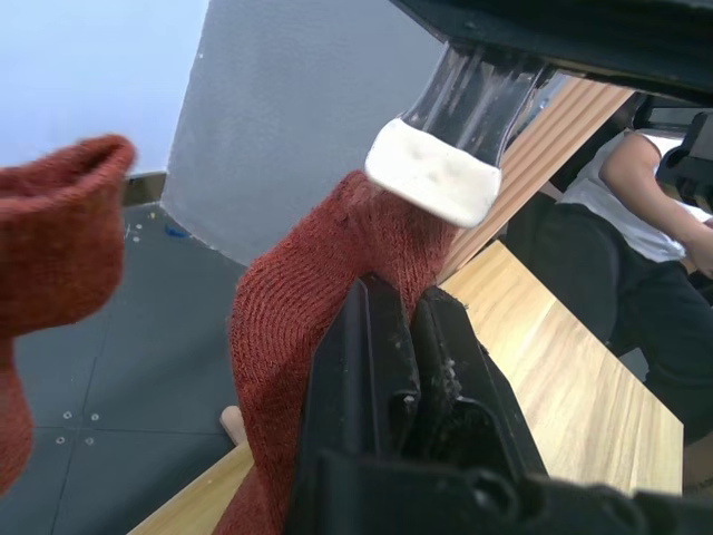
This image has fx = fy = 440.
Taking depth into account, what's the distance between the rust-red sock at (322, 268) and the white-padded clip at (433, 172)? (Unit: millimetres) About 35 mm apart.
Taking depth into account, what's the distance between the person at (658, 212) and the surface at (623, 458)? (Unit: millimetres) About 707 mm apart.
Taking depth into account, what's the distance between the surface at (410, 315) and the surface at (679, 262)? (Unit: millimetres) About 1079 mm apart.
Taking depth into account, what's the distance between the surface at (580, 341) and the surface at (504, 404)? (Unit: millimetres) About 467 mm apart.
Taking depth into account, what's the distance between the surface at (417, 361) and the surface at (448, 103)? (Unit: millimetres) About 44 mm apart.
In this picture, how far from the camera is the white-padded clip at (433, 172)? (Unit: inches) About 3.1 in from the camera.
